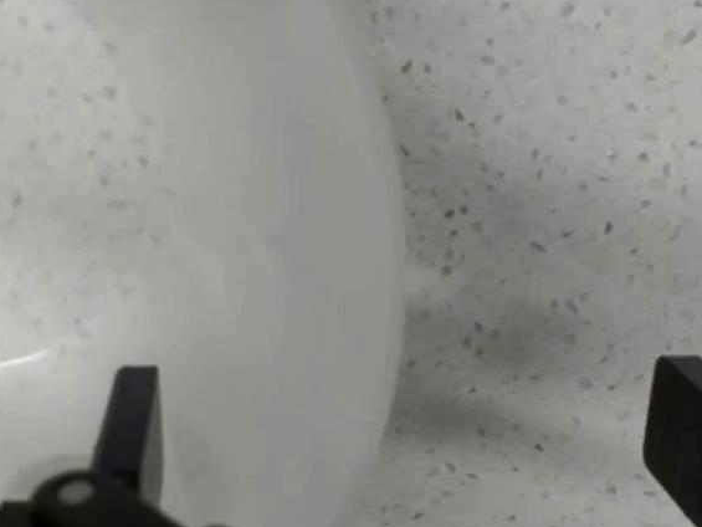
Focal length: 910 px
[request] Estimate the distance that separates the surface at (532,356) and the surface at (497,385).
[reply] 12 mm
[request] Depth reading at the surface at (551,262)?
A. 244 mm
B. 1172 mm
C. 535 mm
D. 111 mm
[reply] A.
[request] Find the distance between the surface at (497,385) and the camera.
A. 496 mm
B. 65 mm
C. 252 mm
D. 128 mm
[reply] C.
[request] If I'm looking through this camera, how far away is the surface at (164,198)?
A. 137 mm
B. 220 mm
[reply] B.
